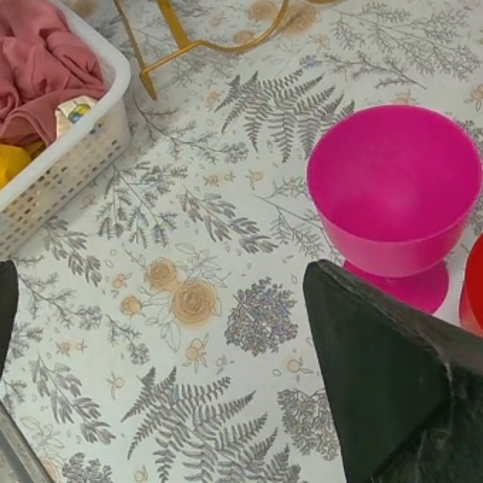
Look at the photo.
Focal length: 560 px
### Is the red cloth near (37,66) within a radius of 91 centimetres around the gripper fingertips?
Yes

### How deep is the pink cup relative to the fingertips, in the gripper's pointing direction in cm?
15.4 centimetres

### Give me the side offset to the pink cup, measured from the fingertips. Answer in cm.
Right by 14.4 centimetres

